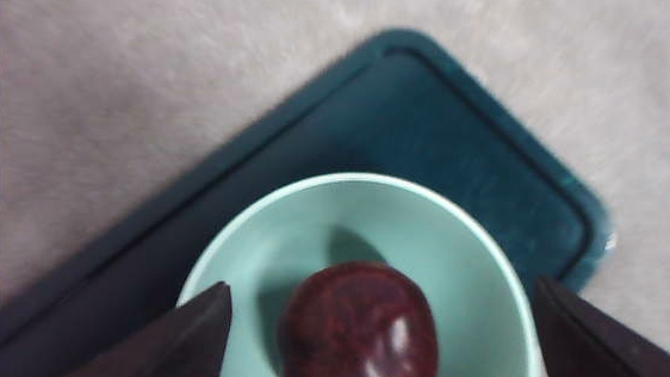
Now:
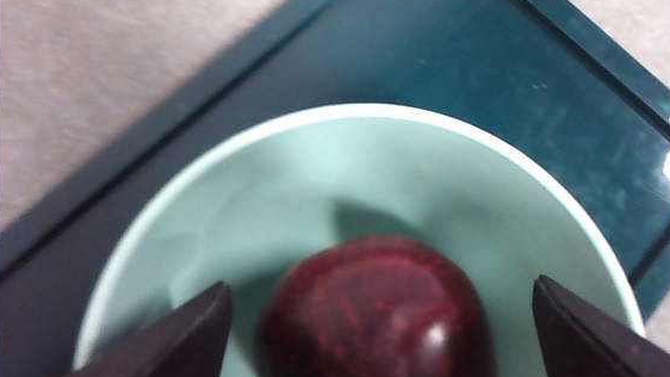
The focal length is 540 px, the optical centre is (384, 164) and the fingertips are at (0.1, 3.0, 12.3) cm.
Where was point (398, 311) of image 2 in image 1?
[377, 305]
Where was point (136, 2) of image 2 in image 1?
[187, 86]
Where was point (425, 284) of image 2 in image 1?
[395, 290]
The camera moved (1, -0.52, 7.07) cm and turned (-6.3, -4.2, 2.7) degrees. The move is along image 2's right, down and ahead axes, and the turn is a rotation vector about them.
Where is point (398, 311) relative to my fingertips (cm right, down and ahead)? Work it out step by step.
Match in image 1: (377, 305)
Lens distortion: small
With the camera's turn undone = (377, 305) rotated by (6.3, 4.2, -2.7) degrees = (422, 243)
Shift in y = 243 - 311 = -68 px
Pixels from centre = 243 - 164 = 79 px
Depth = (focal length × move down - pixels from centre × move ahead) / shift = (540 × (-0.52) - 79 × 7.07) / (-68) = (-280.8 - 558.53) / (-68) = -839.33 / (-68) = 12.3 cm
Right of the camera = (x - centre x) × depth / focal length = (398 - 384) × 12.3 / 540 = 0.3 cm
Down from the camera = (y - centre y) × depth / focal length = (311 - 164) × 12.3 / 540 = 3.3 cm
Offset = (right, down, depth) - fingertips = (0.3, 3.3, 12.3) - (0.1, 3.0, 12.3) = (0.2, 0.3, 0.0) cm
Is that point where the fingertips would close? yes
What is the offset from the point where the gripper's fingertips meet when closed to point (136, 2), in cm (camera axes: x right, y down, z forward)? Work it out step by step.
Match in image 1: (187, 86)
Lens distortion: small
With the camera's turn undone = (187, 86) rotated by (6.3, 4.2, -2.7) degrees = (222, 35)
Shift in x = 222 - 136 = 86 px
Pixels from centre = 222 - 384 = -162 px
Depth = (focal length × move right - pixels from centre × move ahead) / shift = (540 × 1 - (-162) × 7.07) / 86 = (540 - (-1145.34)) / 86 = 1685.34 / 86 = 19.6 cm
Right of the camera = (x - centre x) × depth / focal length = (136 - 384) × 19.6 / 540 = -9.0 cm
Down from the camera = (y - centre y) × depth / focal length = (2 - 164) × 19.6 / 540 = -5.9 cm
Offset = (right, down, depth) - fingertips = (-9.0, -5.9, 19.6) - (0.1, 3.0, 12.3) = (-9.1, -8.9, 7.3) cm
Is that point where the fingertips would close? no
